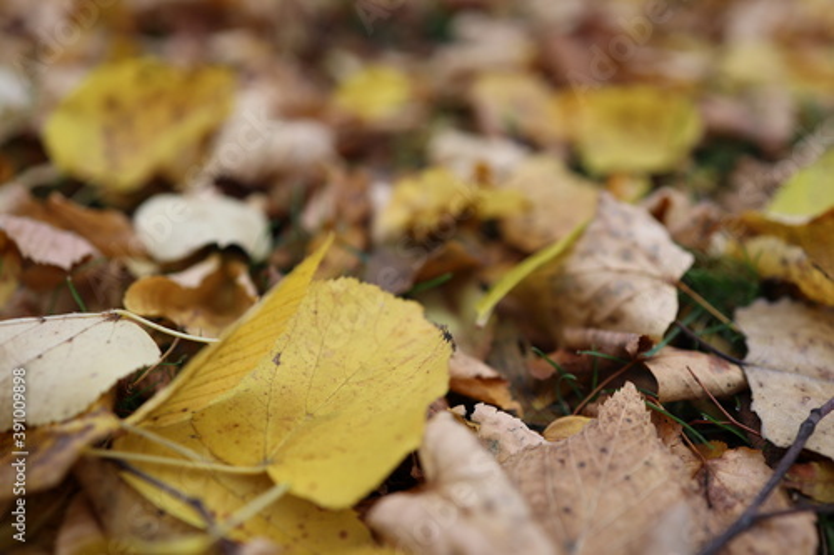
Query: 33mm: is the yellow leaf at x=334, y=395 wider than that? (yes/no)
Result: yes
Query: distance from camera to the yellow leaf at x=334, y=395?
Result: 227mm
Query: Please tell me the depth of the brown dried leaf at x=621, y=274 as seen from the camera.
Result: 275mm
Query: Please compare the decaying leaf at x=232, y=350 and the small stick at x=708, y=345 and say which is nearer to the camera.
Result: the decaying leaf
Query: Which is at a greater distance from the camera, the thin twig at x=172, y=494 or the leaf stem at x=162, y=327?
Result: the leaf stem
